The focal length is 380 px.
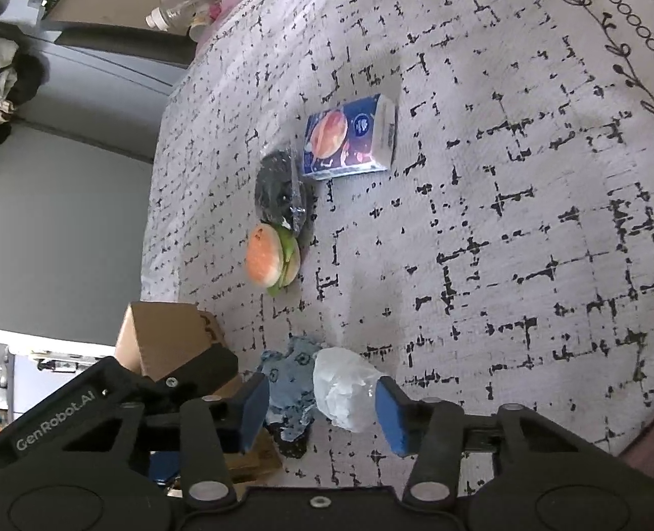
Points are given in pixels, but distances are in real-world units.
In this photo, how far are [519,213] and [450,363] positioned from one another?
0.086 metres

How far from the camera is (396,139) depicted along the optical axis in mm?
243

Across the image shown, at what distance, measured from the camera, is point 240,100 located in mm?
462

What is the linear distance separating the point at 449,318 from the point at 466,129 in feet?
0.364

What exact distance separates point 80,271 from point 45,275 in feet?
0.525

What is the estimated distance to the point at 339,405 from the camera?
0.650 ft

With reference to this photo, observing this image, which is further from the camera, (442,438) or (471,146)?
(471,146)

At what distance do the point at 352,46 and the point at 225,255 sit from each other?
0.823ft

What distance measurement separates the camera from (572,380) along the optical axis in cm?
13.7

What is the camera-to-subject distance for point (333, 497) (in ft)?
0.176

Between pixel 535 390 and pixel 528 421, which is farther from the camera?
pixel 535 390

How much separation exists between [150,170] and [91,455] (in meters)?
1.898

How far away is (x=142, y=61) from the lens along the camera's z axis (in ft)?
3.752

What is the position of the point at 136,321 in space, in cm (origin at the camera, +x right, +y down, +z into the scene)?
(-17.8, 5.0, 31.9)

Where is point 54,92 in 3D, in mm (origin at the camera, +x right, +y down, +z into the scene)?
(-1118, -744, 1139)

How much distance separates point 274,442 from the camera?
293 millimetres

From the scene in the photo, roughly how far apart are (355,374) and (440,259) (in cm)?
7.8

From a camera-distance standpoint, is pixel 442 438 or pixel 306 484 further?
pixel 306 484

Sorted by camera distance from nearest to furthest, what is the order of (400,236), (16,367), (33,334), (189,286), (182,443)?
1. (182,443)
2. (400,236)
3. (189,286)
4. (33,334)
5. (16,367)

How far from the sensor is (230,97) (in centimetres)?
49.4

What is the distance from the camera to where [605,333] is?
132 mm

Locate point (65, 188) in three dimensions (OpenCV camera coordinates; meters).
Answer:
(-1.133, -0.359, 1.335)

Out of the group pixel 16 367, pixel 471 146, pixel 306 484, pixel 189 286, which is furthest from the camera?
pixel 16 367
